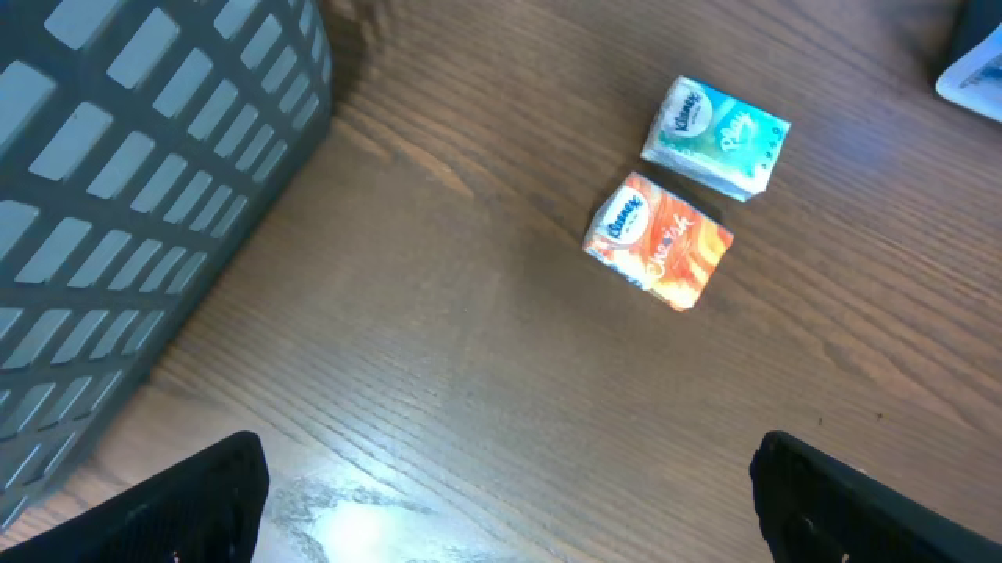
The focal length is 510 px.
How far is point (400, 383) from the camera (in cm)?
31.2
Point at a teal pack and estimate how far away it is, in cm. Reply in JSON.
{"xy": [714, 139], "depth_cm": 30.6}
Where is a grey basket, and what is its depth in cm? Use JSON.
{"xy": [165, 93], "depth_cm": 17.6}
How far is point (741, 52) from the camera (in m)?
0.347
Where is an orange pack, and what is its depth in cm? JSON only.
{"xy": [652, 240], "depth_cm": 29.9}
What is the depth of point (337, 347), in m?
0.314
